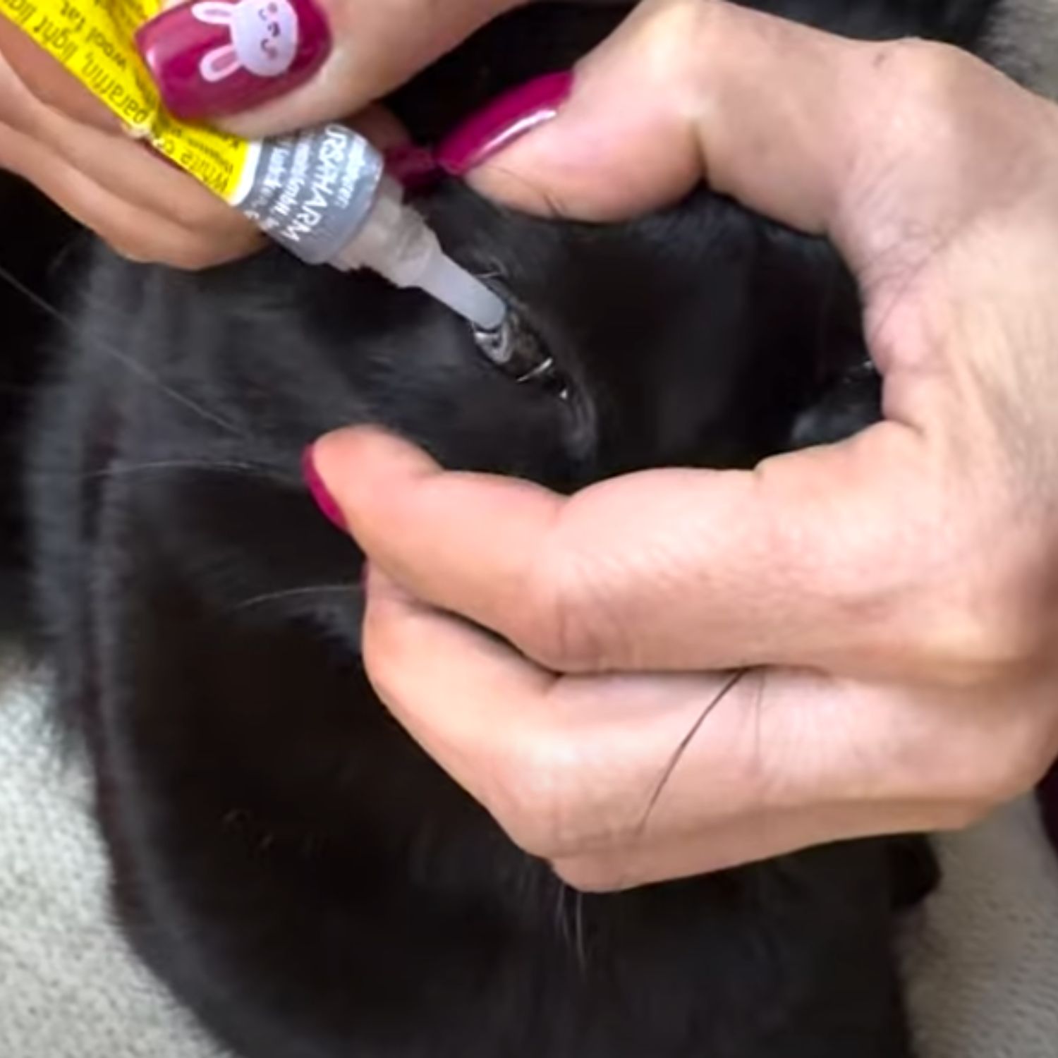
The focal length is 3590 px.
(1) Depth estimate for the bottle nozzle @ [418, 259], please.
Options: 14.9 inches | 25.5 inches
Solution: 14.9 inches
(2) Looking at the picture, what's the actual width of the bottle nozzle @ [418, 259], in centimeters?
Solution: 0.7 centimeters
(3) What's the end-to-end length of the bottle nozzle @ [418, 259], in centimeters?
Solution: 1.8 centimeters
